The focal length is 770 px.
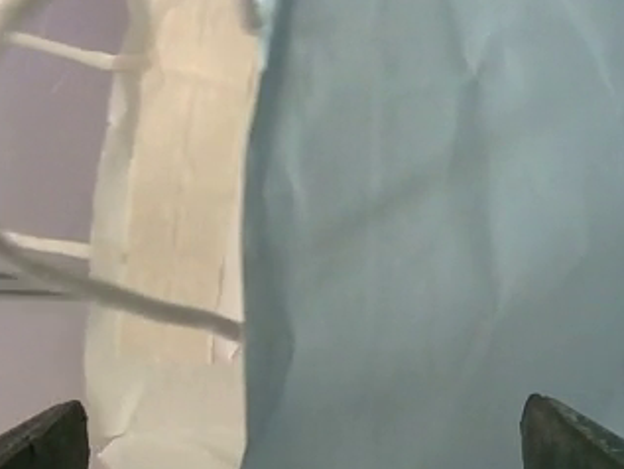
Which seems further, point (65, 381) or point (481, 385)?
point (65, 381)

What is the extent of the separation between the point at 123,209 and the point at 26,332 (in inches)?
28.42

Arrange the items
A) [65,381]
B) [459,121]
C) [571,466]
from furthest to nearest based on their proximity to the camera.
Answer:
[65,381]
[459,121]
[571,466]

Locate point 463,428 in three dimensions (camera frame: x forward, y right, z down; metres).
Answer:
(0.209, 0.042, 0.054)

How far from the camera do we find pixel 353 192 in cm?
18.5

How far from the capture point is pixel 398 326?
0.630ft

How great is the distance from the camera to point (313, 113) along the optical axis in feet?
0.59

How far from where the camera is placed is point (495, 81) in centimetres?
21.1

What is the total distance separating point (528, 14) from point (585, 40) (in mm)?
22

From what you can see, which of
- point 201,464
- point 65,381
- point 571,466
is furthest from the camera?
point 65,381

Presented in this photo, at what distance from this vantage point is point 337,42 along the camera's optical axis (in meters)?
0.19

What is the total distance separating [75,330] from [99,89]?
331mm

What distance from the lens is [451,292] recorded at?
20.1 centimetres

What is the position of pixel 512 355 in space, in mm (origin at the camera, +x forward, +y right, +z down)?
(214, 56, 34)

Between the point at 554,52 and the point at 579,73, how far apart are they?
1.1 cm

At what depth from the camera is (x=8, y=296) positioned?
0.99 metres

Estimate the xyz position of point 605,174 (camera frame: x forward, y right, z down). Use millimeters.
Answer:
(229, 86, -17)

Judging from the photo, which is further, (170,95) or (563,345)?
(170,95)

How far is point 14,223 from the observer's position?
0.92 metres

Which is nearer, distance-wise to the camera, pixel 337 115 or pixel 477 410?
pixel 337 115

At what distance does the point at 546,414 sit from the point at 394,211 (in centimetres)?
7.2

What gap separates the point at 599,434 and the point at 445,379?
0.272 feet

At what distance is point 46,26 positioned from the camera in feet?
2.50
